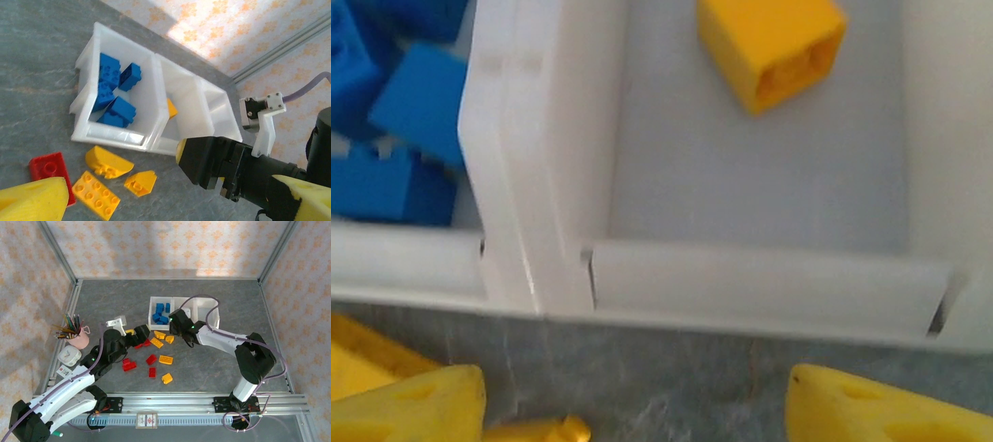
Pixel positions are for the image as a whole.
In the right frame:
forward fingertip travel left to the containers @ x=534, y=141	4 centimeters
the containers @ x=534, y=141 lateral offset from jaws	2 centimeters left
